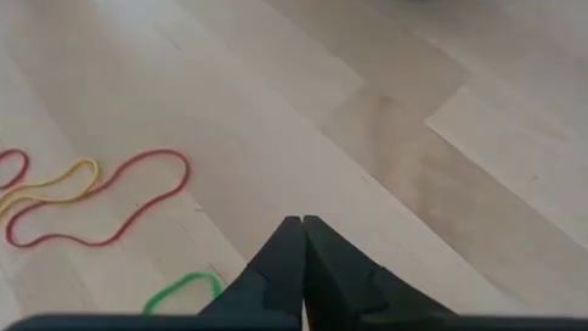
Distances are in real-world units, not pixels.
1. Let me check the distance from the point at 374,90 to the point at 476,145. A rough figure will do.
about 71 mm
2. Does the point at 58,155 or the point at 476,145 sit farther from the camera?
the point at 58,155
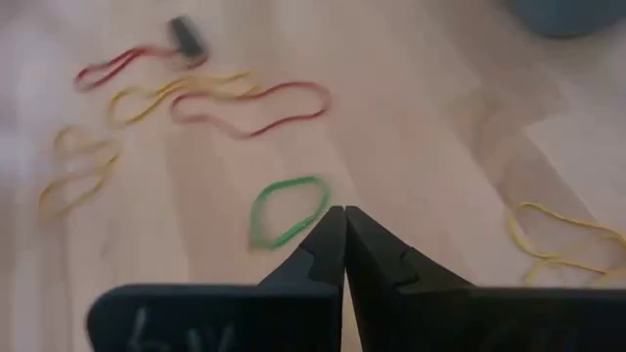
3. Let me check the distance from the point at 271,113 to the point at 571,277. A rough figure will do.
about 251 mm
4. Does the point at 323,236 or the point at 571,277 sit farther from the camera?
the point at 571,277
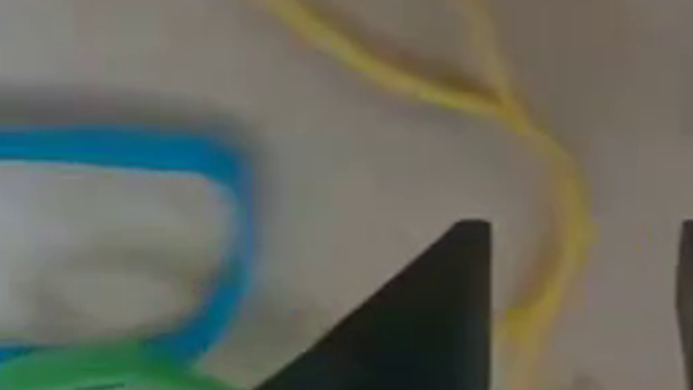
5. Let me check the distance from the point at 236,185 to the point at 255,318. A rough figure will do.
about 25 mm
